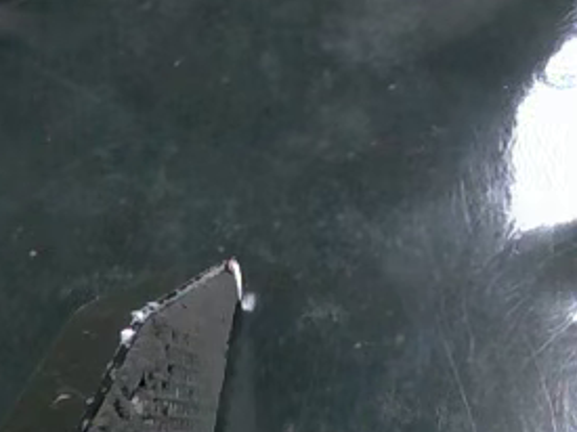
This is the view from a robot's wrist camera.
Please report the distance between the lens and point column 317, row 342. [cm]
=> 10.3
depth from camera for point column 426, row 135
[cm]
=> 11.7
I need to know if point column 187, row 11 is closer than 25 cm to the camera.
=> yes
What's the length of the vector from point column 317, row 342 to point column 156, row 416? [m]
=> 0.029
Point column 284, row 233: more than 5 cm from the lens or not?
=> yes
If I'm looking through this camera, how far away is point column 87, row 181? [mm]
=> 121
